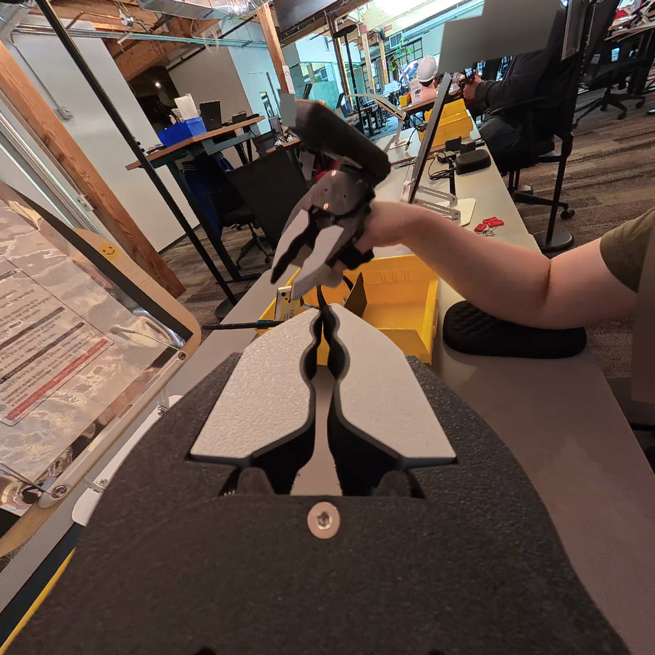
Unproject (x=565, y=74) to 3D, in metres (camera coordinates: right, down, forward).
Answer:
(1.214, -1.290, 1.400)

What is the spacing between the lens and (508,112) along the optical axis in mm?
1602

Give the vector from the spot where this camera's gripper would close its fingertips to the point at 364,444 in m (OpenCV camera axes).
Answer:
(0.010, 0.037, -0.077)

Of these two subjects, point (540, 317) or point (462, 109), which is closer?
point (540, 317)

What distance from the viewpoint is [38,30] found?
3395 mm

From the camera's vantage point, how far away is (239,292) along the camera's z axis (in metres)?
2.60

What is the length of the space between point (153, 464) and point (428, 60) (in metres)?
4.15

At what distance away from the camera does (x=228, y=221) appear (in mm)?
2826

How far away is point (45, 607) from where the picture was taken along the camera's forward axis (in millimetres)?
42

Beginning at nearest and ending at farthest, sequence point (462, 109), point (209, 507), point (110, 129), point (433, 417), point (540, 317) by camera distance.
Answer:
point (209, 507), point (433, 417), point (540, 317), point (462, 109), point (110, 129)

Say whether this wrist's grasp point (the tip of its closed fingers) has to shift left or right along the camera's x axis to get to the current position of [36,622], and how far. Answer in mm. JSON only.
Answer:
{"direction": "left", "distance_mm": 42}

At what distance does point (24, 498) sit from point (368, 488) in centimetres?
35.2

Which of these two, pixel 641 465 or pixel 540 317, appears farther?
pixel 540 317

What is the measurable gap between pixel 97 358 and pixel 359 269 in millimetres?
453

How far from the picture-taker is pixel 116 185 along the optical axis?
427.8cm

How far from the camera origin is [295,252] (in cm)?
33.0

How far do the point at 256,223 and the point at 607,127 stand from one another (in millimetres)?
3897

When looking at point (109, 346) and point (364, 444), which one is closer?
point (364, 444)

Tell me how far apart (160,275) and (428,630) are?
3.33 m

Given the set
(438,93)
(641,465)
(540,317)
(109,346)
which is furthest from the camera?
(438,93)

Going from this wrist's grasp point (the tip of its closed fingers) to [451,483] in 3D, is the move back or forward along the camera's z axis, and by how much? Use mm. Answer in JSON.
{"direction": "back", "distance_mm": 85}

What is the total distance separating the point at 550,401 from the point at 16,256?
2.169 feet

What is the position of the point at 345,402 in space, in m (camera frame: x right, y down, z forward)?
(0.005, 0.021, 0.078)

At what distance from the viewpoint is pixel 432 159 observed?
1.52 meters

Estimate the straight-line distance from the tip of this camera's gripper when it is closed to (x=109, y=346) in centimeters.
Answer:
36.0

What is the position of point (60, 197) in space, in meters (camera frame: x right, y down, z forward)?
(-3.429, -1.674, 3.535)

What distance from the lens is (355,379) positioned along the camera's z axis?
0.09m
